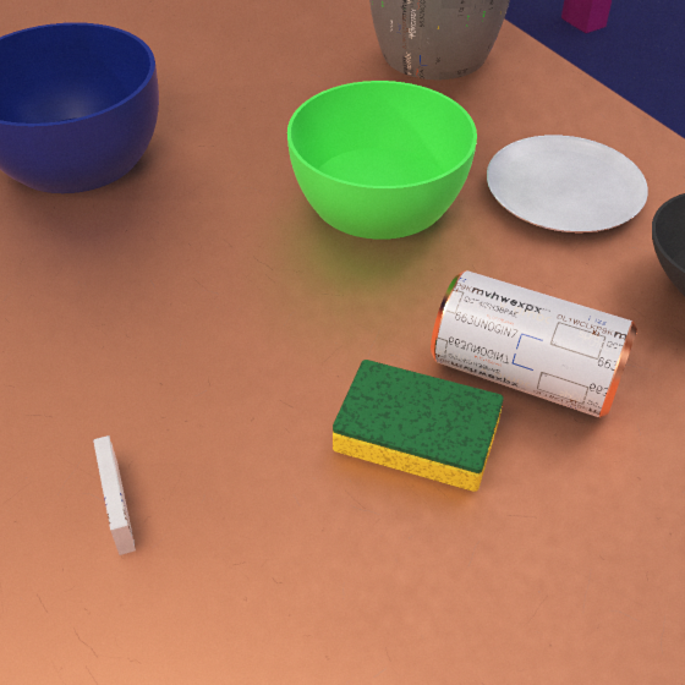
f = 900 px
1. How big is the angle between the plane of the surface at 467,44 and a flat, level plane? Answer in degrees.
78
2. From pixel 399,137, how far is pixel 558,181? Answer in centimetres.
14.3
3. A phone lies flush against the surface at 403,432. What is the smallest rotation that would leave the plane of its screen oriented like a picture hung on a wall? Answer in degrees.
90
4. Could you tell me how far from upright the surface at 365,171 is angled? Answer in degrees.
90
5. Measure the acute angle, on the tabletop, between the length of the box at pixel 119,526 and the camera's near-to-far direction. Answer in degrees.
19
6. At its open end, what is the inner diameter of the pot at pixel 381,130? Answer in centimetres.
14.5
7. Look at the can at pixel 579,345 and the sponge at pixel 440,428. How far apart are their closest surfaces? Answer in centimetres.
1.3
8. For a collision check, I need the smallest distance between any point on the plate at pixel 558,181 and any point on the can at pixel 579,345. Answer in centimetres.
11.8
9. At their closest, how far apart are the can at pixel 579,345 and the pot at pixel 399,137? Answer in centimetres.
8.6
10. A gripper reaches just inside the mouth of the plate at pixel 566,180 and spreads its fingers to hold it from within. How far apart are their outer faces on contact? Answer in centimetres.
13.1
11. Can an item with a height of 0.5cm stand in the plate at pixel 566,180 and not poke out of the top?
yep
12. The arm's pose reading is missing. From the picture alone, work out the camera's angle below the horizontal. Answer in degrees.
47
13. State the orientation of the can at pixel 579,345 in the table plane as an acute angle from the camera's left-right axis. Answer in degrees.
25
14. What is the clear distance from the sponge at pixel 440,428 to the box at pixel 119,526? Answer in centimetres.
13.3
